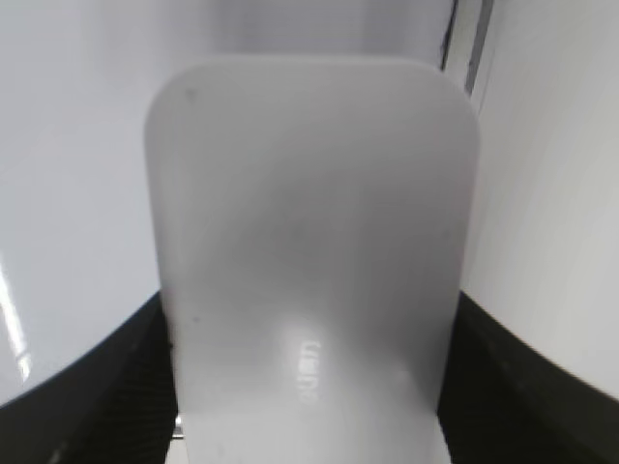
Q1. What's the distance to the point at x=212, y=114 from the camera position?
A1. roughly 8.6 cm

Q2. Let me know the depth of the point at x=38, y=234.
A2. roughly 22.5 cm

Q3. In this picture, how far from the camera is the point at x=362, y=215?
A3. roughly 9.3 cm

